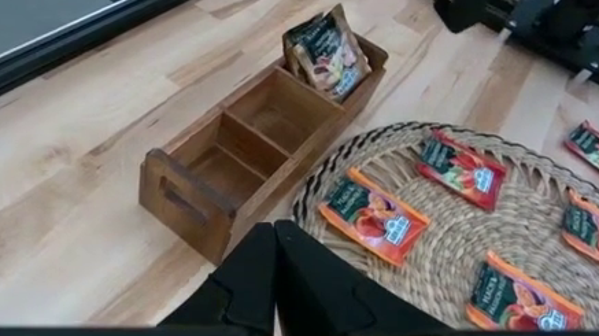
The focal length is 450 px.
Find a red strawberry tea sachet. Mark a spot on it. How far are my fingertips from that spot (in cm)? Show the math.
Where the fingertips would meet: at (276, 244), depth ≈ 11.0 cm
Red strawberry tea sachet: at (462, 169), depth ≈ 40.8 cm
Ahead = object depth − fingertip depth = 40.8 − 11.0 = 29.8 cm
Right of the fingertips ≈ 19.9 cm
Down from the fingertips ≈ -1.7 cm
Distance = √(ahead² + right² + down²) = √(29.8² + 19.9² + (-1.7)²) = 35.9 cm
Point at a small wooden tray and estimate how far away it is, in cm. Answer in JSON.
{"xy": [222, 173], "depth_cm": 35.8}
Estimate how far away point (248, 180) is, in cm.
35.8
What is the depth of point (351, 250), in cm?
33.7
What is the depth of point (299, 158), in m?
0.33
